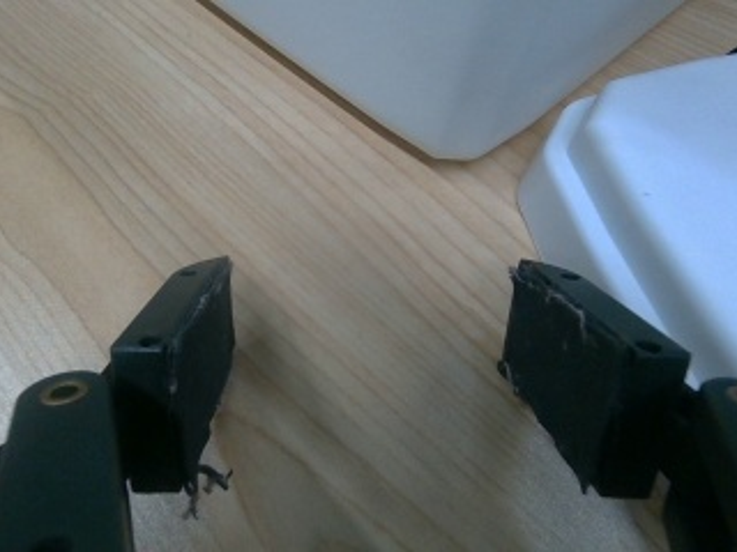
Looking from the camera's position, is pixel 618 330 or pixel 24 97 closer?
pixel 618 330

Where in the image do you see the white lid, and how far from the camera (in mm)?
[687, 194], 100 mm

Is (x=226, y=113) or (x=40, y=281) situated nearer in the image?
(x=40, y=281)

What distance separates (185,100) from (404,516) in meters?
0.124

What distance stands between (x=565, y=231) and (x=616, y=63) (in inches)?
3.27

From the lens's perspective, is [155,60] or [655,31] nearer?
[155,60]

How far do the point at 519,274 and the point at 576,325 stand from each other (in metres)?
0.019

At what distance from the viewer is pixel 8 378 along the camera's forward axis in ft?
0.322

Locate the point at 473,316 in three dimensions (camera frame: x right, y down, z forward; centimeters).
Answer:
(2.3, 0.9, 11.5)

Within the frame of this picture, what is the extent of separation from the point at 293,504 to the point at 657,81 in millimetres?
117

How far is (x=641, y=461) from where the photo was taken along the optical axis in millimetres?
71

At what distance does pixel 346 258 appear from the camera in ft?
0.392

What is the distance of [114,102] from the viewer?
0.458ft

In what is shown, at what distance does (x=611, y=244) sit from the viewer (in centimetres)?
10.5

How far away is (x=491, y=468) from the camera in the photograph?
0.324 feet

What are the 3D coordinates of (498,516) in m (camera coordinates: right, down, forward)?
(0.024, 0.044, 0.094)

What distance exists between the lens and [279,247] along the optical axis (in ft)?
0.392

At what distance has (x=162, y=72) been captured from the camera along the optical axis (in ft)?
0.483
